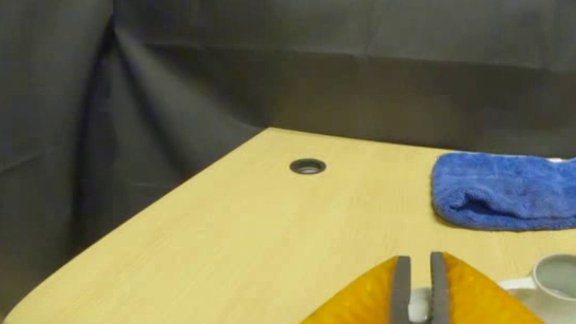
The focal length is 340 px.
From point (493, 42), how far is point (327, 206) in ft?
1.367

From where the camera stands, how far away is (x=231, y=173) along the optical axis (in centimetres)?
53.7

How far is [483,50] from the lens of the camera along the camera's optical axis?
474 millimetres

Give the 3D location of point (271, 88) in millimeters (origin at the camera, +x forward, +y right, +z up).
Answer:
(661, -37, 162)

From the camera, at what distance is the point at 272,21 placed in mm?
581

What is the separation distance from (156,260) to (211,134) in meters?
0.449

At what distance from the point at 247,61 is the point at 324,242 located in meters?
0.436

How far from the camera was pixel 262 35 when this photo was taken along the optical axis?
23.60 inches

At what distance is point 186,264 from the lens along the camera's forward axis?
0.329 m

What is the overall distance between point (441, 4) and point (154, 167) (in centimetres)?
76.1

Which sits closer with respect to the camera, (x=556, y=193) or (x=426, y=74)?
(x=556, y=193)

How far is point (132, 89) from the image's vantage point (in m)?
0.728

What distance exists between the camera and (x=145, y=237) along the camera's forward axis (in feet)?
1.201

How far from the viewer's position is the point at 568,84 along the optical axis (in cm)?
43.7

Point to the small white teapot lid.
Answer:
(418, 316)

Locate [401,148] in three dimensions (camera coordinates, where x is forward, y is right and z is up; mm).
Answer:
(614, 214, 28)

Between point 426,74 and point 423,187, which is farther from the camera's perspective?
point 426,74
